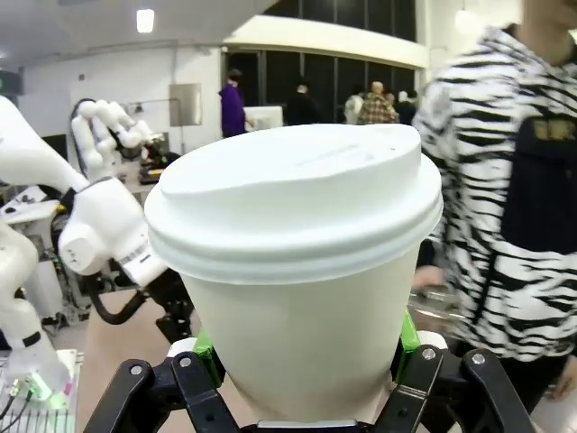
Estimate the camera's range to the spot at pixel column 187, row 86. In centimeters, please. About 580.8 centimeters.
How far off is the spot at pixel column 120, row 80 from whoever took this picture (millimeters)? Estimated at 5236 millimeters.
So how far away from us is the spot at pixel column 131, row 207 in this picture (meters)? Looks like 0.481 meters.
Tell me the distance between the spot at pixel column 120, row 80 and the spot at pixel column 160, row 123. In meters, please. approx 1.187 meters
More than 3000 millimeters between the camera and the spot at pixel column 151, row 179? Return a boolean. False
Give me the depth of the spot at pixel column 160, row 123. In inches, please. Looks like 229.3 inches.
